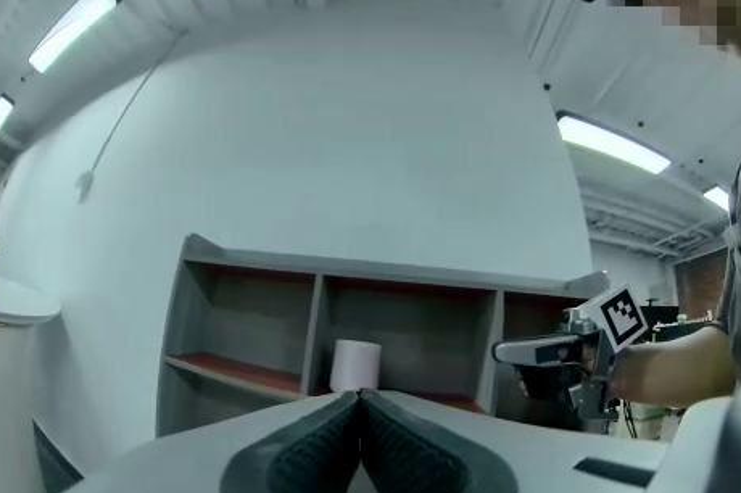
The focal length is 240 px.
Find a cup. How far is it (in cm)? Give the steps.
Pixel: (355, 364)
Edge pixels: (333, 365), (379, 368)
Apparent size = sqrt((379 - 333)**2 + (368 - 365)**2) = 46 px
Real size ~ 7.9 cm
Depth = focal length * real size / apparent size = 240 * 7.9 / 46 = 41.2 cm
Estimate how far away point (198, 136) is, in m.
0.75
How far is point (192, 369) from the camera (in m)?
0.41
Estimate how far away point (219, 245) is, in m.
0.62
